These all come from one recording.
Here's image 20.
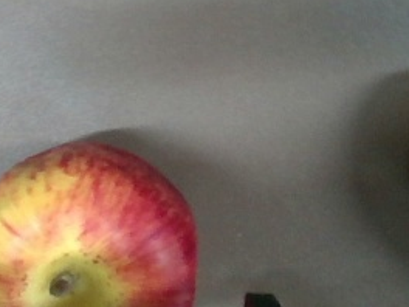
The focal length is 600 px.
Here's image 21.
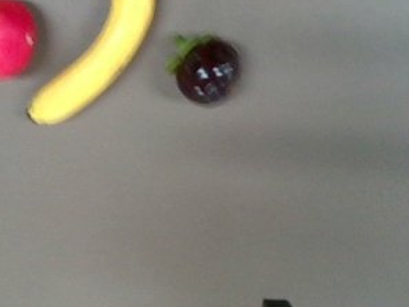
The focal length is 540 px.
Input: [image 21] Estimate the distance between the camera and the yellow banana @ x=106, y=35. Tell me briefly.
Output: Depth: 46.9 centimetres.
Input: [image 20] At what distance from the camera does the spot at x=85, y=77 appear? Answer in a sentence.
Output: It's roughly 21.3 centimetres from the lens.
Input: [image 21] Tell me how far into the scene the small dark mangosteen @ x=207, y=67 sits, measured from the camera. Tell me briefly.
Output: 46.6 centimetres, roughly.
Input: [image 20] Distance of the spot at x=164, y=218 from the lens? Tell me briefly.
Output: Estimated at 16.5 centimetres.
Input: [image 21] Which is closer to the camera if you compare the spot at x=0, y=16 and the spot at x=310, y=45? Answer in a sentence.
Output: The spot at x=0, y=16 is nearer.
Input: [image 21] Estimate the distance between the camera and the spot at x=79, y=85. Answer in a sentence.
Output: It's about 48.0 centimetres away.
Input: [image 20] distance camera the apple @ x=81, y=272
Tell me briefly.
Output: Roughly 16.4 centimetres from the viewpoint.
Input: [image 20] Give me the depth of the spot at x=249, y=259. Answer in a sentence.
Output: The camera is 22.7 centimetres from the spot at x=249, y=259.
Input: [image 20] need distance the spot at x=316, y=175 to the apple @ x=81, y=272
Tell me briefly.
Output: Approximately 9.6 centimetres.
